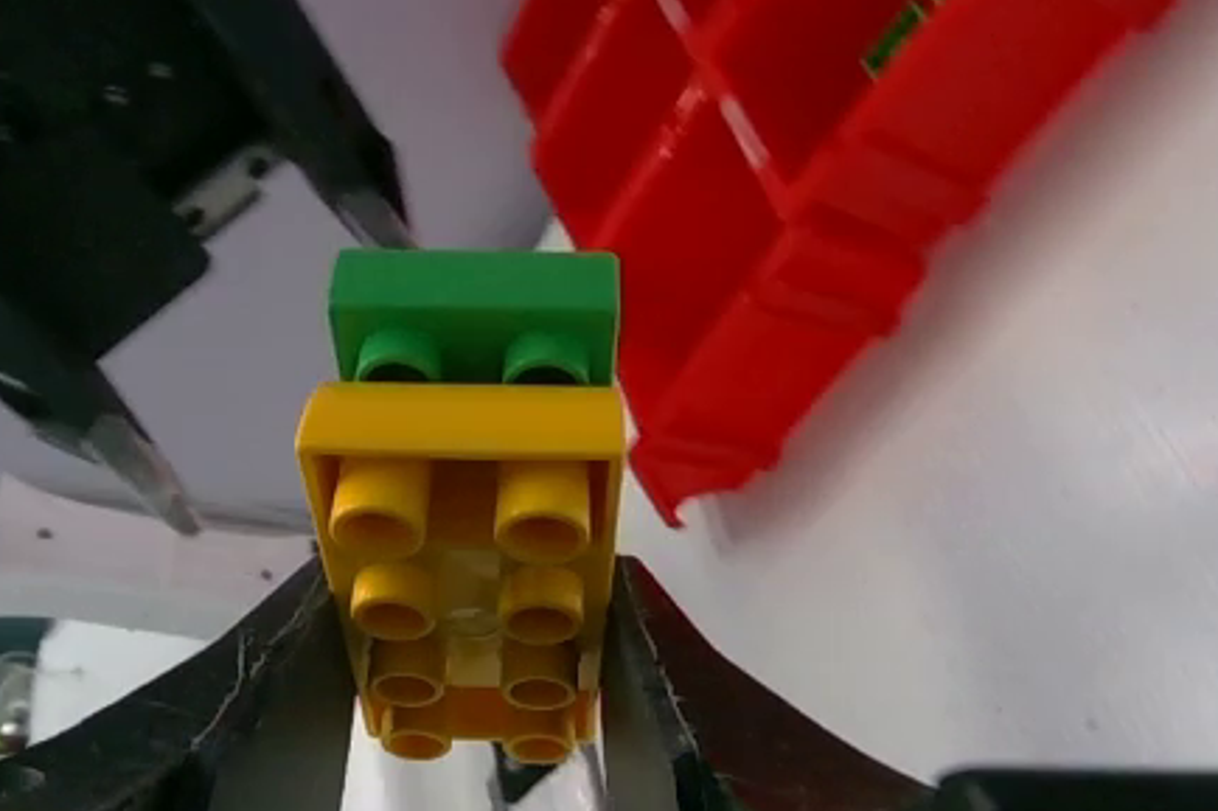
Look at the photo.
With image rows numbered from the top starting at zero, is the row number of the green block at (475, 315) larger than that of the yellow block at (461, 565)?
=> no
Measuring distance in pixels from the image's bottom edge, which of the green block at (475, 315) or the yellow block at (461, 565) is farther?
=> the green block
